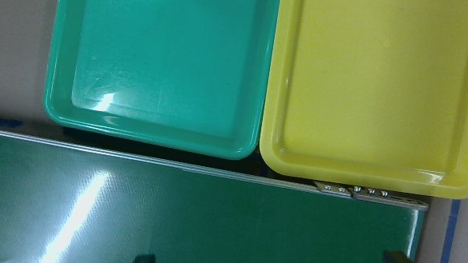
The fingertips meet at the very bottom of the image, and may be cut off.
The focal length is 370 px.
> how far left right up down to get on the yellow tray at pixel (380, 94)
15.3 cm right and 6.5 cm up in the end effector's frame.
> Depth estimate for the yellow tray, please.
Approximately 43.8 cm.
